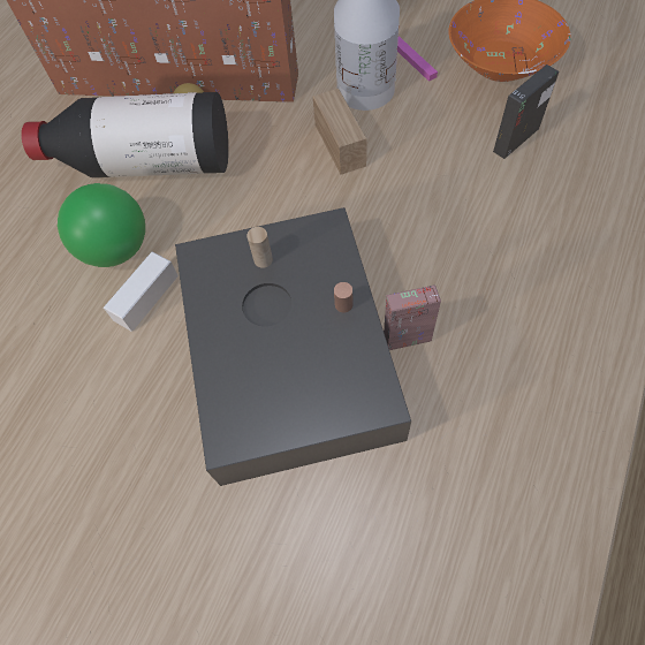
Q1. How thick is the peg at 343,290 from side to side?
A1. about 1.2 centimeters

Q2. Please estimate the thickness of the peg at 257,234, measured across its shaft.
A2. about 1.3 centimeters

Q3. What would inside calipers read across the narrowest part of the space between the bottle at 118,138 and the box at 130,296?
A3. about 7.4 centimeters

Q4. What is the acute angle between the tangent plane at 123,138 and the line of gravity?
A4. about 42 degrees

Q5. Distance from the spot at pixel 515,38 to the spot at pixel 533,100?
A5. about 13.3 centimeters

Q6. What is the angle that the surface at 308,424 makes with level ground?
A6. about 0 degrees

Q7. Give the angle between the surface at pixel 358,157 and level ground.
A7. about 90 degrees

